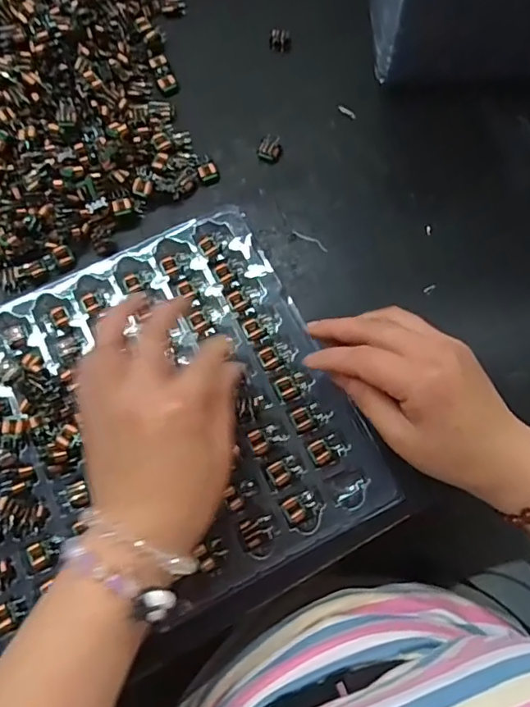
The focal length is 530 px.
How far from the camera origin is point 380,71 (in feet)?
1.373

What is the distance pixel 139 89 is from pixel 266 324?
230 millimetres

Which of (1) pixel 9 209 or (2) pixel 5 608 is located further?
(1) pixel 9 209

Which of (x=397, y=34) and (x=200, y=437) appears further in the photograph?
(x=397, y=34)

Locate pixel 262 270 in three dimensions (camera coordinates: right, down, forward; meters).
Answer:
(-0.002, -0.060, 0.382)

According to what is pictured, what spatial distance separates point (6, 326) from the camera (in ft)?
1.220

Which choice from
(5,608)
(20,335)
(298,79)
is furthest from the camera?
(298,79)

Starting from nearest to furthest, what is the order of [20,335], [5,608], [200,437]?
1. [200,437]
2. [5,608]
3. [20,335]

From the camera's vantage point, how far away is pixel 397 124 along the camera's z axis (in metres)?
0.424

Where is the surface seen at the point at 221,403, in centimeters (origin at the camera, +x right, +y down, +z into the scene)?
(-2.4, 2.7, 28.9)

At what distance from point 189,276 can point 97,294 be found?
6.8cm

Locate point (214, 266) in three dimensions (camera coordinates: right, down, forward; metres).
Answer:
(-0.036, -0.062, 0.383)

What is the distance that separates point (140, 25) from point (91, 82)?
0.273 feet

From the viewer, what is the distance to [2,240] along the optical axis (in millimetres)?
390

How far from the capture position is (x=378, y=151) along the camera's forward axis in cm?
42.4

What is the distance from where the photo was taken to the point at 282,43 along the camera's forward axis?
1.478 feet

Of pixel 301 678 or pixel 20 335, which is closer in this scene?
pixel 301 678

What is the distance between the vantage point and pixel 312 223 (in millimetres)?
406

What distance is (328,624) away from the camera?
33.3cm

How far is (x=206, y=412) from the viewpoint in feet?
0.909

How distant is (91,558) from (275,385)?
159 millimetres

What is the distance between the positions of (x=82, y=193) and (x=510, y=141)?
336 mm

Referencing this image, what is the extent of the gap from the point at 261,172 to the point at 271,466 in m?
0.228
